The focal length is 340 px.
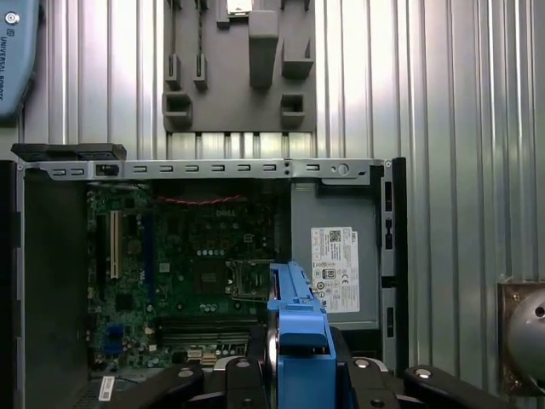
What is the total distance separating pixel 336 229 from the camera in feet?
1.01

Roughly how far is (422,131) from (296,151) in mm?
183

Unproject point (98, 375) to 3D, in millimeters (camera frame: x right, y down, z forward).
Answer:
(-228, 218, 436)

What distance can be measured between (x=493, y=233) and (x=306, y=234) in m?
0.33

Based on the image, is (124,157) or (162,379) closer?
(162,379)

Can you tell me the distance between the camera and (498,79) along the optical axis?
48.6 cm

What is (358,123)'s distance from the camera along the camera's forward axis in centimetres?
47.4

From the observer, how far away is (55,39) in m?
0.46

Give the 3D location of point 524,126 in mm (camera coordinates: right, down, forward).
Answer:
(369, -120, 486)

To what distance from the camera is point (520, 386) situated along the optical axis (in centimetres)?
46.5

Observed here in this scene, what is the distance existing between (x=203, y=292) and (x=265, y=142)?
0.715 feet

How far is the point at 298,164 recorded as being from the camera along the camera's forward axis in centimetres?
29.3

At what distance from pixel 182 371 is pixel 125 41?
0.49 m

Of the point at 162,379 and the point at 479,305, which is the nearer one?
the point at 162,379

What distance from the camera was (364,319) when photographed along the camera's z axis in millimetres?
307

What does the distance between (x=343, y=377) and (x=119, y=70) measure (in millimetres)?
485

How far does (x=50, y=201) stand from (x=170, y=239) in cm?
14.2

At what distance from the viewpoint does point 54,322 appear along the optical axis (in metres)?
0.36

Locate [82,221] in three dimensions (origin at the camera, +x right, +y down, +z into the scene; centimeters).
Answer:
(-24.2, 1.7, 42.6)

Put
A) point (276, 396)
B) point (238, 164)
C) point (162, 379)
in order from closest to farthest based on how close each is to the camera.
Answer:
point (162, 379), point (276, 396), point (238, 164)

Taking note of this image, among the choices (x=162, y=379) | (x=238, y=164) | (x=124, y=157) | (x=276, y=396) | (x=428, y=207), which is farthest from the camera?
(x=428, y=207)

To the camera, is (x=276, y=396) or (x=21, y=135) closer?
(x=276, y=396)

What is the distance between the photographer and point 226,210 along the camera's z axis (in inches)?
17.54
